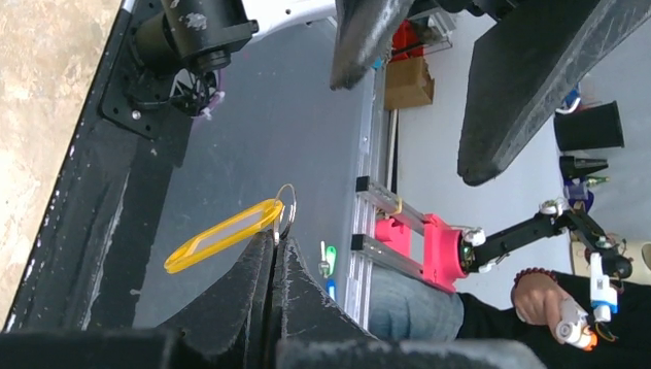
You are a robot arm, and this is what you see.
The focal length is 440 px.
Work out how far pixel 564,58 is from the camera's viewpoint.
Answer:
11.9cm.
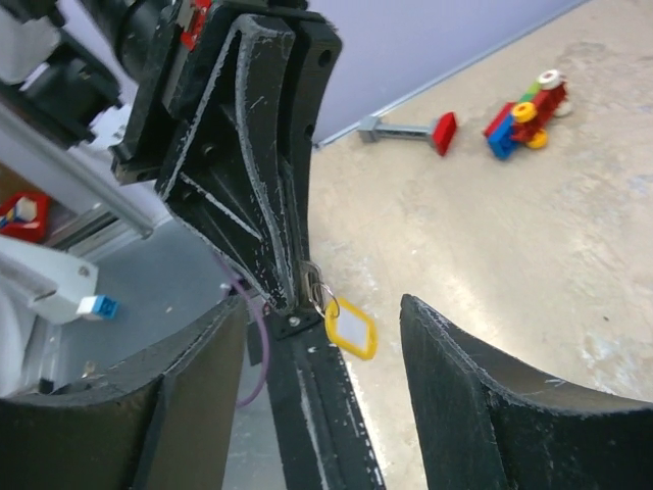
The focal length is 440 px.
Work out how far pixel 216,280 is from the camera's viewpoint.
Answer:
72.7cm.
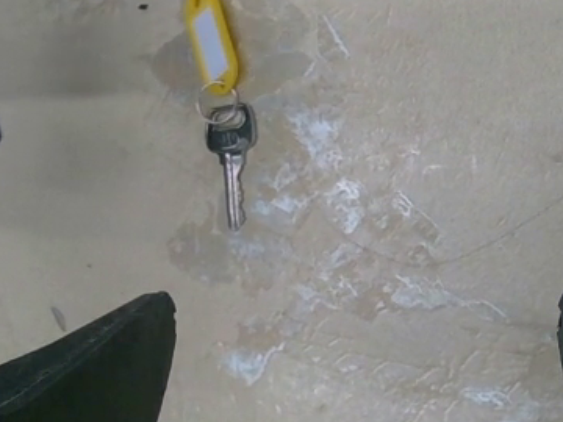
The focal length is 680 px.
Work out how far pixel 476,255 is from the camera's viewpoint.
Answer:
23.6cm.
